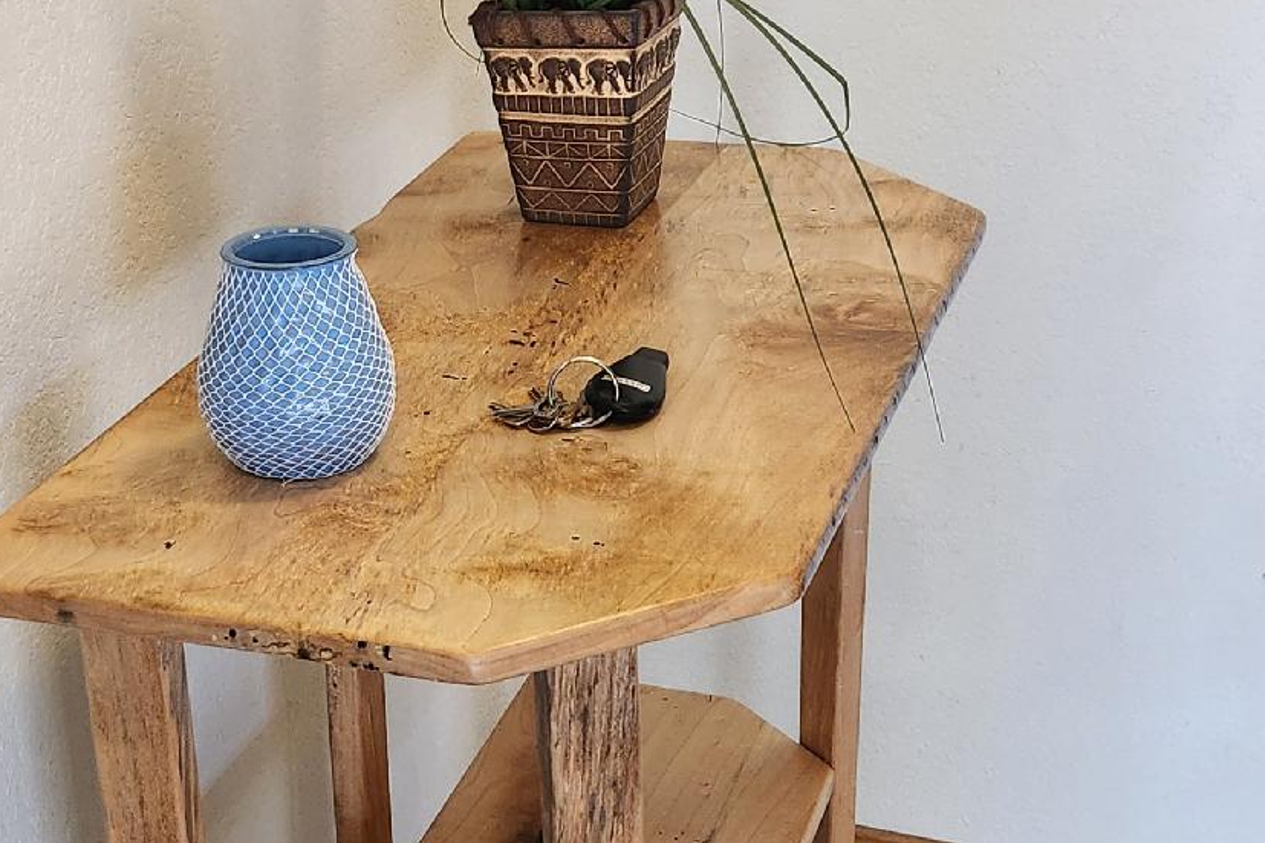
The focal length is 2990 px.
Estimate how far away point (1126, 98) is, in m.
2.339
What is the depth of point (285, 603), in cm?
141.1
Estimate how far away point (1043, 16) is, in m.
2.343
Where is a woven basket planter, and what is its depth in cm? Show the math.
Pixel: (582, 106)
Edge pixels: (582, 9), (585, 225)
Size in pixels = √((585 − 582)² + (225 − 9)²) = 216 px
Real size ≈ 12.9 cm
Distance from the camera = focal length × real size ÷ size in pixels = 2990 × 12.9 ÷ 216 = 178.6 cm
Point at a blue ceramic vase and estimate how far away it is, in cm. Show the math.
Pixel: (295, 355)
Edge pixels: (286, 228), (302, 478)
Size in pixels = √((302 − 286)² + (478 − 228)²) = 251 px
Real size ≈ 12.5 cm
Distance from the camera = focal length × real size ÷ size in pixels = 2990 × 12.5 ÷ 251 = 148.9 cm
